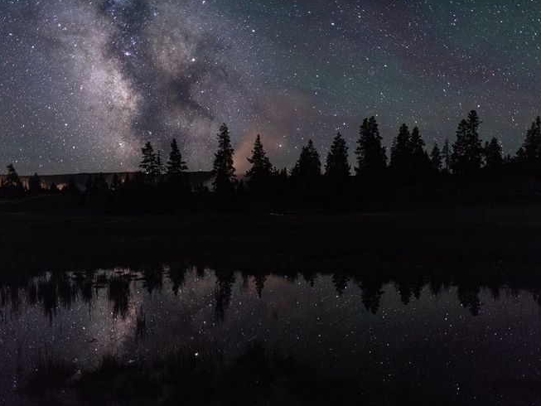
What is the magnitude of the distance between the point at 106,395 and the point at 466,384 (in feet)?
22.2

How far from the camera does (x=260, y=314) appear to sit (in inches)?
540

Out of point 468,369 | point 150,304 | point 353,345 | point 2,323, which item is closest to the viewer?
point 468,369

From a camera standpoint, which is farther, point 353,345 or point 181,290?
point 181,290

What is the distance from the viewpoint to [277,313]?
13835 millimetres

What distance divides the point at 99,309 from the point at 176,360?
6.20 metres

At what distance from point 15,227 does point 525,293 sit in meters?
53.3

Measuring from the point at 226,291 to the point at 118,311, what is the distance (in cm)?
449

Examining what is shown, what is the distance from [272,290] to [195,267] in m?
7.01

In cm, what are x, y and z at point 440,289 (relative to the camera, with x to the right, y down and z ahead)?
(671, 342, 1684)

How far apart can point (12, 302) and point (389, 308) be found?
12.9 metres

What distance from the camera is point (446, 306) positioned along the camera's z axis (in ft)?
47.3

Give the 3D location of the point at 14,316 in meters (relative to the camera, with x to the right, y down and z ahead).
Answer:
(-7.90, 3.50, 13.55)

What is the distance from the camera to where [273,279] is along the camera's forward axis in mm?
19902

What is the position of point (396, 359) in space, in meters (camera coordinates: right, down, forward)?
(2.85, 3.54, 9.68)

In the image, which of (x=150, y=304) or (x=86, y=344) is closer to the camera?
(x=86, y=344)

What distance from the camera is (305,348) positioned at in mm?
10441

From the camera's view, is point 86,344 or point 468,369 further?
point 86,344

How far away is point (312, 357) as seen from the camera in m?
9.80

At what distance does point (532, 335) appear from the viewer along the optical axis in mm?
11200

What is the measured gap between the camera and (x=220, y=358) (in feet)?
31.7

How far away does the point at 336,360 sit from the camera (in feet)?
31.6

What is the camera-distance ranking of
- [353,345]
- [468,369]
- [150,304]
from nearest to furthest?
1. [468,369]
2. [353,345]
3. [150,304]
